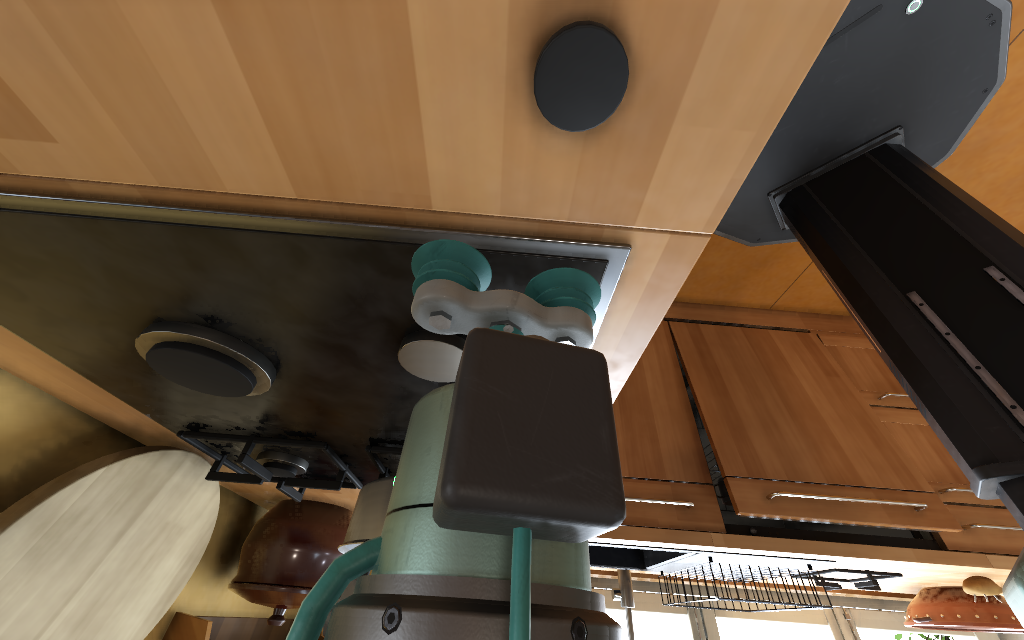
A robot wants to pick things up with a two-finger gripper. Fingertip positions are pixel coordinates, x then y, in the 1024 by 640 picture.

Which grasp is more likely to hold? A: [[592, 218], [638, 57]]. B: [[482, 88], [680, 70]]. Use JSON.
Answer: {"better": "B", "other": "slips"}

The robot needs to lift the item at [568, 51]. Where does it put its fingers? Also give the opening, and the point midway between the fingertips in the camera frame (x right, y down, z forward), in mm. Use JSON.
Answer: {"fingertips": [[511, 101], [654, 50]], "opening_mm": 62, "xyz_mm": [29, -105, 158]}

